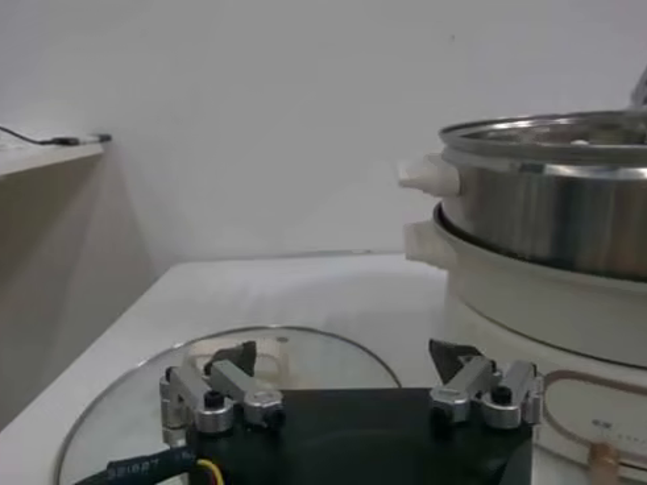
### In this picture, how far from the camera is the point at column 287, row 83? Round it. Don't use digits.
sixty-five centimetres

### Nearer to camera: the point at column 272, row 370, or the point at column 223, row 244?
the point at column 272, row 370

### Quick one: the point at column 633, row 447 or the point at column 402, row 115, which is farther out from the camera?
the point at column 402, row 115

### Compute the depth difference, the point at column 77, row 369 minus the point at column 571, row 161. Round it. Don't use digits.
twenty-two centimetres

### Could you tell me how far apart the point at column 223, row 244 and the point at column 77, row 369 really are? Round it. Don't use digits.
thirty-two centimetres

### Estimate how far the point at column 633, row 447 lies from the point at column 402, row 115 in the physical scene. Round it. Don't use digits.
fifty centimetres

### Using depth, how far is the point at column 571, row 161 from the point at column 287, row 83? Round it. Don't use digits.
forty-nine centimetres

